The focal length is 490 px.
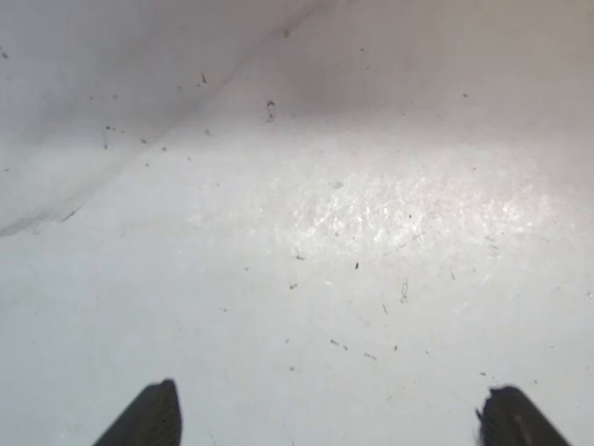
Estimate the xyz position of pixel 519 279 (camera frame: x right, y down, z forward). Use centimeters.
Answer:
(7.1, 1.6, 15.4)

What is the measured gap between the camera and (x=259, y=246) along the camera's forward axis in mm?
156

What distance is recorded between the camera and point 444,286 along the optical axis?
6.21 inches

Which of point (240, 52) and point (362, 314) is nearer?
point (240, 52)

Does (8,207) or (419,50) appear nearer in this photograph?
(419,50)

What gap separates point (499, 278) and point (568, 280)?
0.02m

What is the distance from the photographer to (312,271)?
0.16 meters

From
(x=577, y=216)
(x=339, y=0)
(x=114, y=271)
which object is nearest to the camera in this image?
(x=339, y=0)

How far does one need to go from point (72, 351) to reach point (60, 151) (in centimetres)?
6.8

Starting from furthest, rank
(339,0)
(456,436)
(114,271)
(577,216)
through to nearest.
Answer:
(456,436) → (114,271) → (577,216) → (339,0)

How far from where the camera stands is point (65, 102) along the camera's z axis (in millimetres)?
139

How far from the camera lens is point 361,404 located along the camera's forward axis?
18.2 centimetres

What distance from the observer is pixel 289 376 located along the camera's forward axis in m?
0.18

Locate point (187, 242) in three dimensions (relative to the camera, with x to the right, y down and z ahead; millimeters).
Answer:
(-33, 5, 157)

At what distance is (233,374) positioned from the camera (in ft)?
0.59

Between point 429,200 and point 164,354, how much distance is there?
0.331 feet

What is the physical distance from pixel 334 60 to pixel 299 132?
0.02m

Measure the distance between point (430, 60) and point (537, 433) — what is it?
8.4 centimetres

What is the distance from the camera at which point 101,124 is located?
0.14 meters

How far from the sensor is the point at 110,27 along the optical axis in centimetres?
12.9

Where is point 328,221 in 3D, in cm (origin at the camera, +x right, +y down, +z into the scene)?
(1.0, -0.1, 15.0)

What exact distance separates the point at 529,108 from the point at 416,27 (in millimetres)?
39
